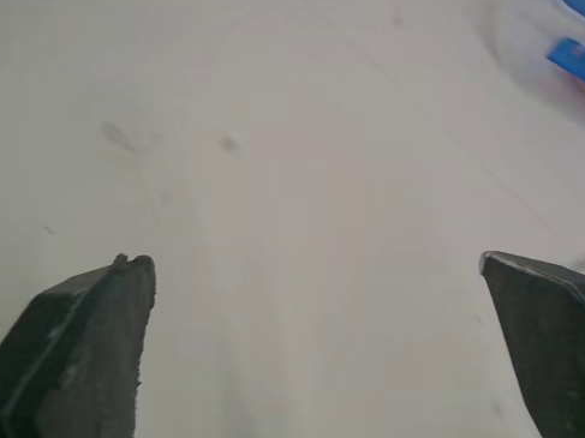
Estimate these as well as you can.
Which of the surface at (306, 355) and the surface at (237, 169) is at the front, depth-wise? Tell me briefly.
The surface at (306, 355), it seems.

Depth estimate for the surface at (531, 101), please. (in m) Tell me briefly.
0.368 metres.

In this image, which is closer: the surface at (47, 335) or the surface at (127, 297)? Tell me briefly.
It's the surface at (47, 335).

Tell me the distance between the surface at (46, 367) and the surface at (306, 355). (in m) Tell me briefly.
My estimate is 0.129 metres.

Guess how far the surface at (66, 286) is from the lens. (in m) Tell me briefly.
Somewhere near 0.076 metres.

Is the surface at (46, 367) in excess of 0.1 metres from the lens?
nope

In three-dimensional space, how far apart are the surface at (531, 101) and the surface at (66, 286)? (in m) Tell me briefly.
Looks like 0.381 metres.

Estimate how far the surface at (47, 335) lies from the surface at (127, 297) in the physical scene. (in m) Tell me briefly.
Approximately 0.023 metres.

